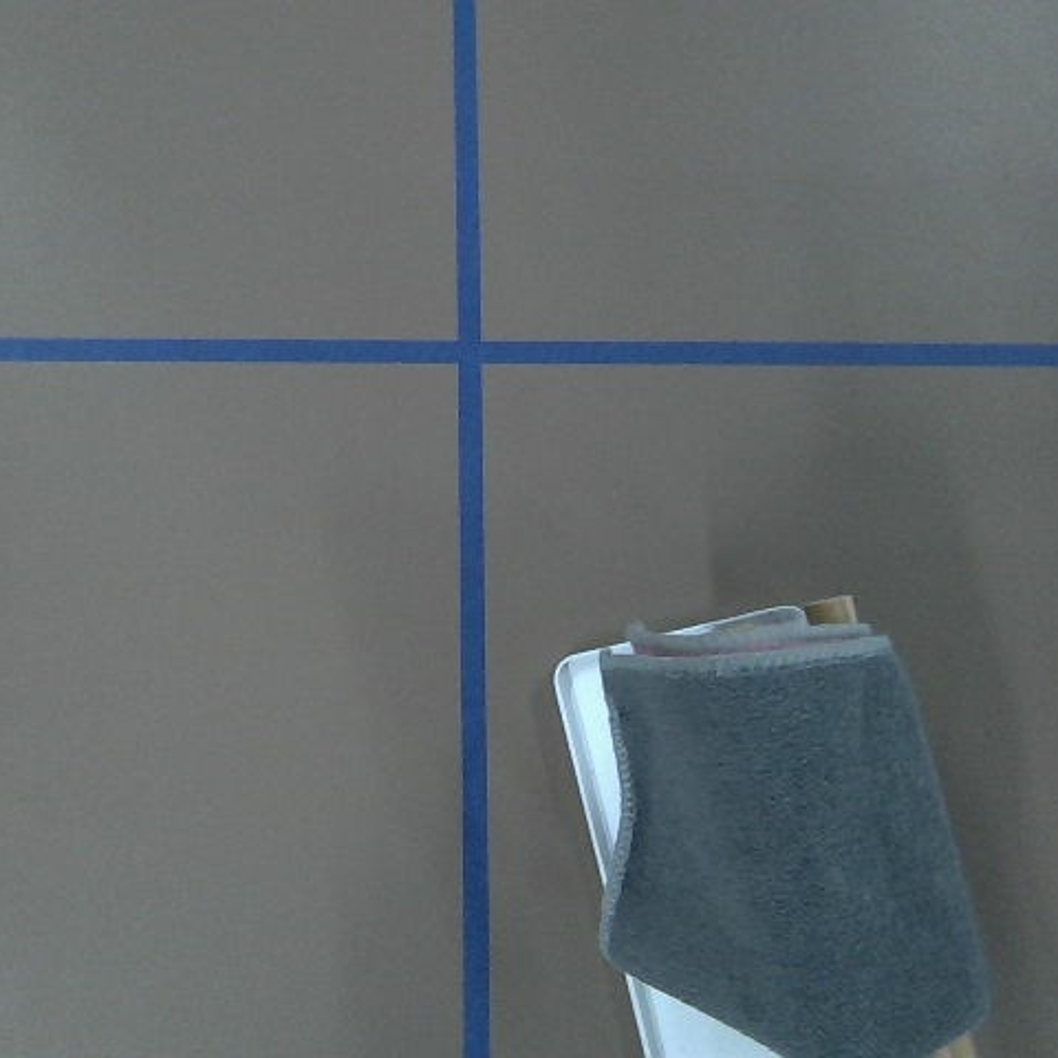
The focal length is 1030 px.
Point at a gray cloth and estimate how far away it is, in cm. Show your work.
Location: (790, 893)
Endpoints: (616, 846), (953, 846)
Size in the image = 953 - 616 = 337 px
True size: about 12.0 cm
Depth = focal length * true size / size in the image = 1030 * 12.0 / 337 = 36.7 cm
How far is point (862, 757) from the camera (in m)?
0.353
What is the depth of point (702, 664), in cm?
35.0
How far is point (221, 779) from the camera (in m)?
0.394
